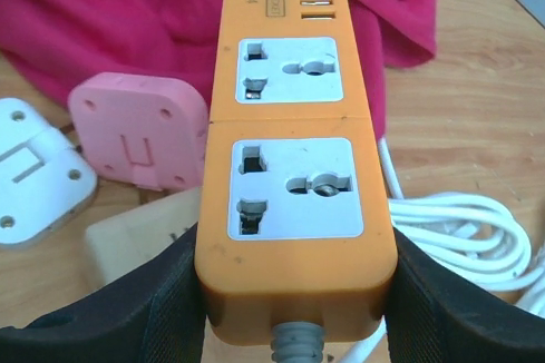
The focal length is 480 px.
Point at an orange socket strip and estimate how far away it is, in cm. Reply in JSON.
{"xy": [294, 247], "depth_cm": 11.3}
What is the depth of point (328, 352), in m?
0.265
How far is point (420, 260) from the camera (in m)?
0.113
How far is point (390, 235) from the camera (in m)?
0.116
